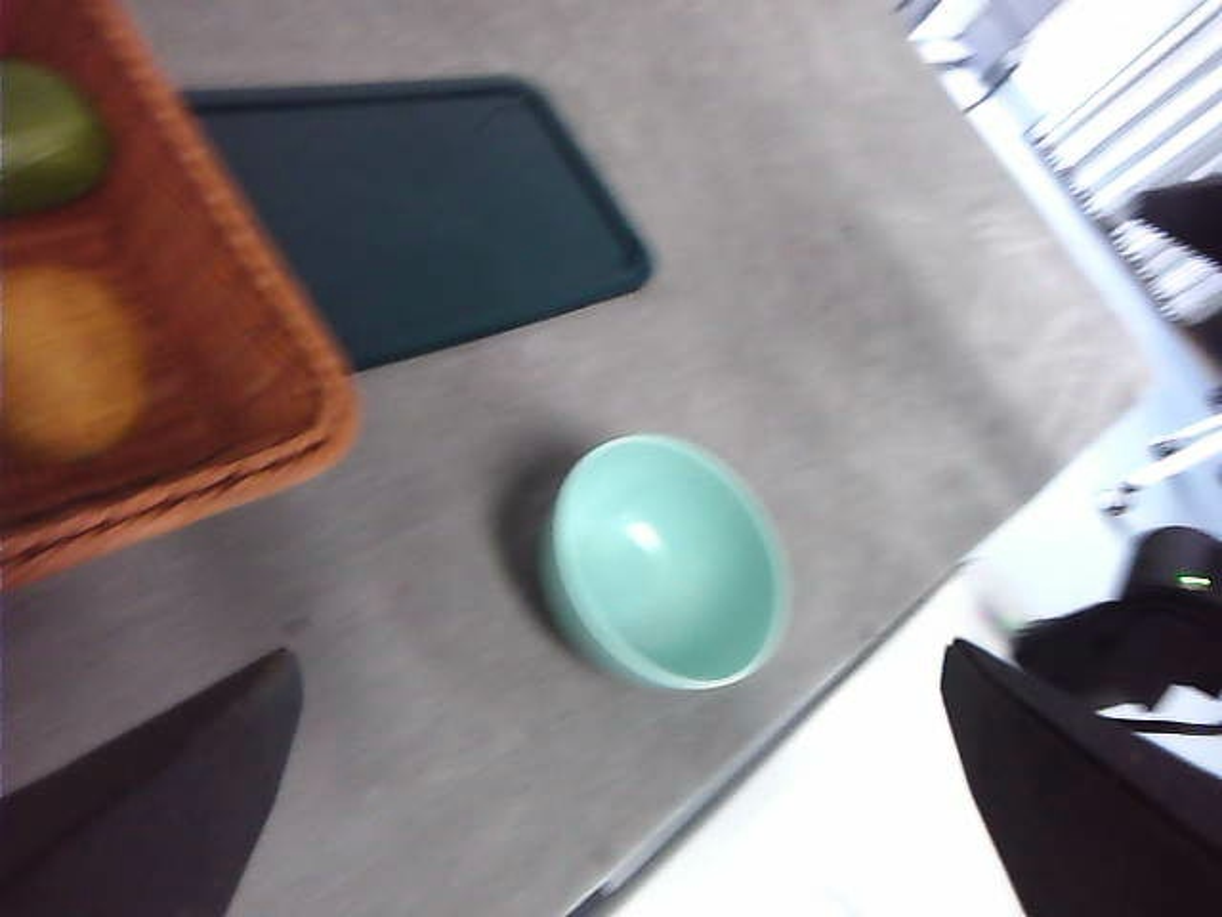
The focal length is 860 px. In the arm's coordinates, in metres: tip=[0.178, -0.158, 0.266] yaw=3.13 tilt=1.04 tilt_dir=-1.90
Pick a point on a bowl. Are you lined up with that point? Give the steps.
Bowl: pixel (663, 562)
Spot straight below the gripper: (294, 902)
Offset right in the image ~ 0.146 m
Offset up in the image ~ 0.164 m
Image right, in the arm's axes = (cos(yaw), sin(yaw)) = (cos(3.13), sin(3.13)) = (-1.000, 0.012)
Image up, in the arm's axes = (-sin(yaw), cos(yaw)) = (-0.012, -1.000)
Move = offset right * image right + offset up * image up = 0.146 * (-1.000, 0.012) + 0.164 * (-0.012, -1.000) = (-0.148, -0.162) m
Target = tip + move = (0.178, -0.158) + (-0.148, -0.162) = (0.030, -0.320) m
Length of the move = sqrt((-0.148)**2 + (-0.162)**2) = 0.219 m
Lined up (within 0.02 m)? 0.219 >= 0.02, so no
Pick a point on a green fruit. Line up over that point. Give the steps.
Green fruit: pixel (52, 138)
Spot straight below the gripper: (294, 902)
Offset right in the image ~ -0.151 m
Offset up in the image ~ 0.237 m
Image right, in the arm's axes = (cos(yaw), sin(yaw)) = (cos(3.13), sin(3.13)) = (-1.000, 0.012)
Image up, in the arm's axes = (-sin(yaw), cos(yaw)) = (-0.012, -1.000)
Move = offset right * image right + offset up * image up = -0.151 * (-1.000, 0.012) + 0.237 * (-0.012, -1.000) = (0.148, -0.239) m
Target = tip + move = (0.178, -0.158) + (0.148, -0.239) = (0.326, -0.397) m
Length of the move = sqrt(0.148**2 + (-0.239)**2) = 0.281 m
Lined up already (within 0.02 m)? 0.281 >= 0.02, so no
